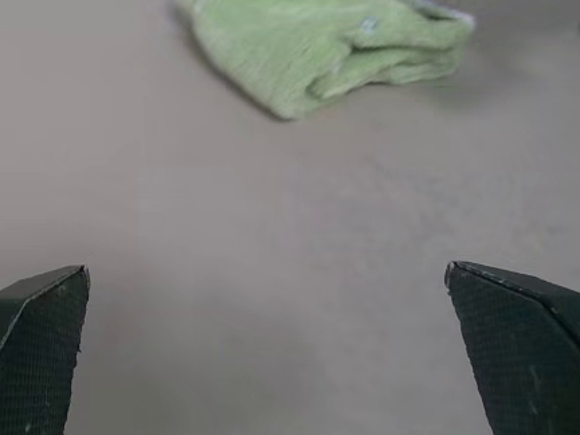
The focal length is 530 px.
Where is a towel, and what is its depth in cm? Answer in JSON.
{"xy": [306, 28], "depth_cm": 29.5}
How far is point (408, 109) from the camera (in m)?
0.321
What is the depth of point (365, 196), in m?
0.267
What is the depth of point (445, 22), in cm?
31.9
